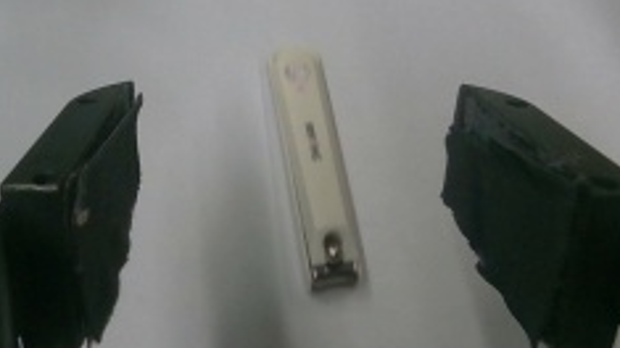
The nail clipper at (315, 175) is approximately 1.5 centimetres in width.
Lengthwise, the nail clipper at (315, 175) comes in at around 6.9 centimetres.
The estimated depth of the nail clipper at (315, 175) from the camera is 14.7 centimetres.
